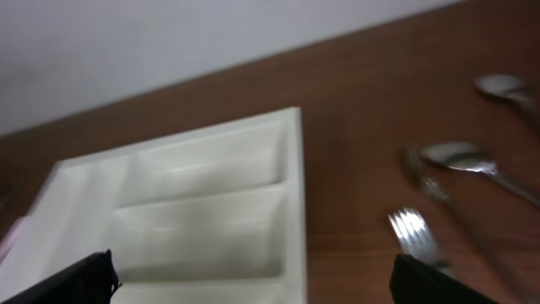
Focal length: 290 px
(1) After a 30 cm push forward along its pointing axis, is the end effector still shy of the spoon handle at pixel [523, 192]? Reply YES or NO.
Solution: NO
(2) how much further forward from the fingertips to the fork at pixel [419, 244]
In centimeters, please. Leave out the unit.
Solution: 14.9
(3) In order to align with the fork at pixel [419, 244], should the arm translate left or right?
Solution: right
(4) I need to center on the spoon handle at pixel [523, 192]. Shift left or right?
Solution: right
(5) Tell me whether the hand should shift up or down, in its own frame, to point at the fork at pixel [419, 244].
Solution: down
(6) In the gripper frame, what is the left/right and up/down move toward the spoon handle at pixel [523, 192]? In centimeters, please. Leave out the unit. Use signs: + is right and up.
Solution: [25.7, -7.0]
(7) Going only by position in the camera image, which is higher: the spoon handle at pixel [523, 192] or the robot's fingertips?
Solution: the spoon handle at pixel [523, 192]
